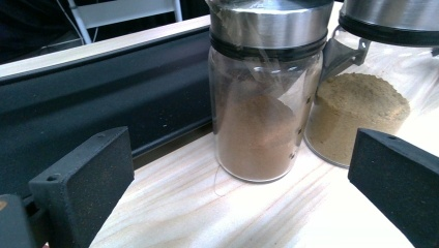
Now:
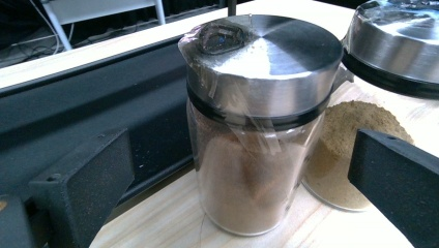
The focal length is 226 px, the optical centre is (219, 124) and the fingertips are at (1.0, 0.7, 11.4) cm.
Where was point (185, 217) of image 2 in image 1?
[202, 168]
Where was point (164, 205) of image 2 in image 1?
[183, 158]
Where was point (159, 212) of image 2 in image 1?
[179, 163]
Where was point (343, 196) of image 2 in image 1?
[343, 152]
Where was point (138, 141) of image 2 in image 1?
[161, 107]
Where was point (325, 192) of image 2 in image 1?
[327, 150]
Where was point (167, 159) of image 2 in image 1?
[187, 120]
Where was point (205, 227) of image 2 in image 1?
[219, 176]
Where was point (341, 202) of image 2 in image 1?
[341, 157]
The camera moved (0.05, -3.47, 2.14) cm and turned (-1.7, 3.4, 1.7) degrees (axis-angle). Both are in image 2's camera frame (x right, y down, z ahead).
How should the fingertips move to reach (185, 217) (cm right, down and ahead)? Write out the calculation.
Same point in image 1: (202, 168)
Lens distortion: small
Without the rotation = (202, 168) rotated by (1.7, -3.4, -1.7) degrees = (190, 162)
Shift in y = 162 − 217 = -55 px
Pixels from centre = 162 − 124 = 38 px
Depth = (focal length × move down − pixels from centre × move ahead) ÷ shift = (226 × (-3.47) − 38 × 2.14) ÷ (-55) = (-784.22 − 81.32) ÷ (-55) = -865.54 ÷ (-55) = 15.7 cm
Right of the camera = (x − centre x) × depth ÷ focal length = (185 − 219) × 15.7 ÷ 226 = -2.4 cm
Down from the camera = (y − centre y) × depth ÷ focal length = (217 − 124) × 15.7 ÷ 226 = 6.5 cm
From the fingertips = (right, down, depth) − fingertips = (-2.4, 6.5, 15.7) − (1.0, 0.7, 11.4) = (-3.4, 5.8, 4.3) cm
Between the fingers? no
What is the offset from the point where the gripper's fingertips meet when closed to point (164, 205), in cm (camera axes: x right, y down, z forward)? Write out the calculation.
Same point in image 1: (183, 158)
Lens distortion: small
Without the rotation = (183, 158) rotated by (1.7, -3.4, -1.7) degrees = (170, 153)
Shift in y = 153 − 205 = -52 px
Pixels from centre = 153 − 124 = 29 px
Depth = (focal length × move down − pixels from centre × move ahead) ÷ shift = (226 × (-3.47) − 29 × 2.14) ÷ (-52) = (-784.22 − 62.06) ÷ (-52) = -846.28 ÷ (-52) = 16.3 cm
Right of the camera = (x − centre x) × depth ÷ focal length = (164 − 219) × 16.3 ÷ 226 = -4.0 cm
Down from the camera = (y − centre y) × depth ÷ focal length = (205 − 124) × 16.3 ÷ 226 = 5.8 cm
From the fingertips = (right, down, depth) − fingertips = (-4.0, 5.8, 16.3) − (1.0, 0.7, 11.4) = (-5.0, 5.1, 4.9) cm
Between the fingers? no
